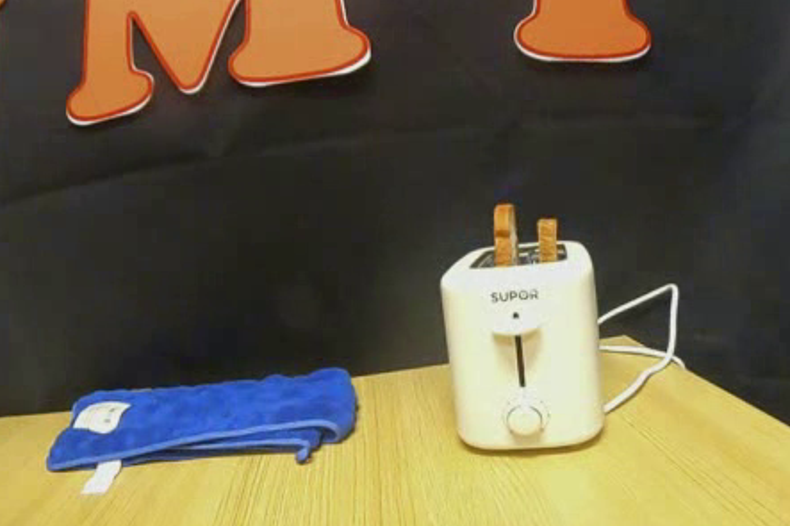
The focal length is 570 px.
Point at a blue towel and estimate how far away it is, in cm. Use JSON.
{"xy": [288, 414], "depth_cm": 54.3}
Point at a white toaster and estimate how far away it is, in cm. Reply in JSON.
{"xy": [516, 307], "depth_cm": 42.9}
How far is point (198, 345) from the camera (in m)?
0.659
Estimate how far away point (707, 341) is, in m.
0.739
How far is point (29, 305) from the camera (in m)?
0.602
